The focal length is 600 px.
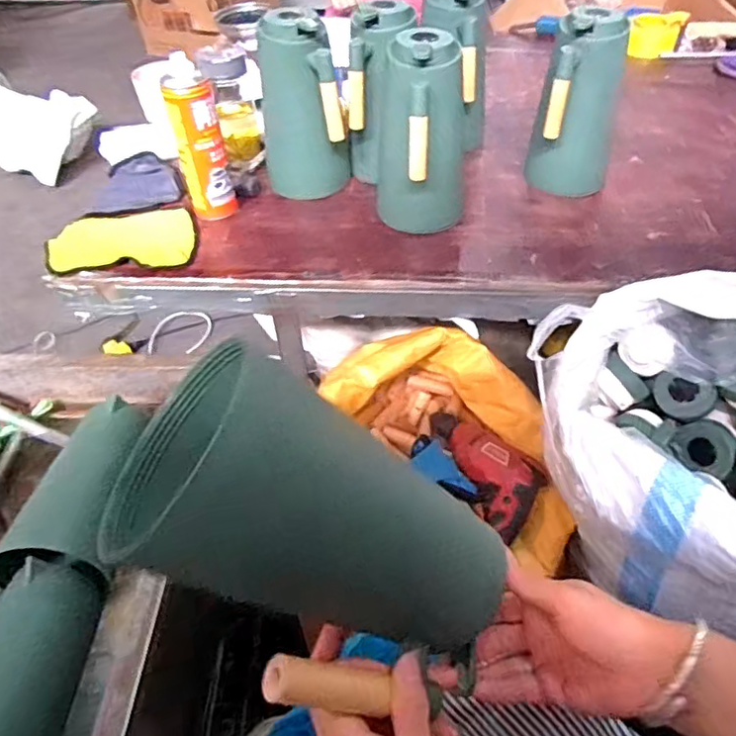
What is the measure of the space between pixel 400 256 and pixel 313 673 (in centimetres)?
60.2

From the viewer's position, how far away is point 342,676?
35.3 cm

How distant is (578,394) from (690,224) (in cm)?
36.7

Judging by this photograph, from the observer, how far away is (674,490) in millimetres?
590

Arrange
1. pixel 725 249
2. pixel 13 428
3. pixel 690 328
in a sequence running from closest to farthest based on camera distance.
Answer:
pixel 690 328, pixel 725 249, pixel 13 428

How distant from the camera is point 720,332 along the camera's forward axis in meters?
0.719

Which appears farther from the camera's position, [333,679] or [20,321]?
[20,321]

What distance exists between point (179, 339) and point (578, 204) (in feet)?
3.989

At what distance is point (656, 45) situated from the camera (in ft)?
4.342

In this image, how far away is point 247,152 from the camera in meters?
1.013

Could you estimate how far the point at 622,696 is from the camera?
15.03 inches

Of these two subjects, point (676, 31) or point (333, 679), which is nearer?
point (333, 679)

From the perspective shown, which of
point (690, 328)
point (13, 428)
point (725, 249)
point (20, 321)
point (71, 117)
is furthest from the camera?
point (71, 117)

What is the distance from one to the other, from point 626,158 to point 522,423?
49.9cm

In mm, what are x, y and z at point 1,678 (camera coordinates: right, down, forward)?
(-380, 322, 677)

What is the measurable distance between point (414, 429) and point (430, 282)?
0.278 meters

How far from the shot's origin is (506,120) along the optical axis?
1.114 meters

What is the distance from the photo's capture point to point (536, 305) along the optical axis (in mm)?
794

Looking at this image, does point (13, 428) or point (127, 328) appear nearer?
point (13, 428)

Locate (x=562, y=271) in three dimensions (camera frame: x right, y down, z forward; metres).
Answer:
(0.271, -0.135, 0.809)

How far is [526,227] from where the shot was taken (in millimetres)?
862

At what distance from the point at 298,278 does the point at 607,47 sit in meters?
0.536

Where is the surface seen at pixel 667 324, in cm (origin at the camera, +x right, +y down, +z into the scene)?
(38.5, -5.6, 74.3)
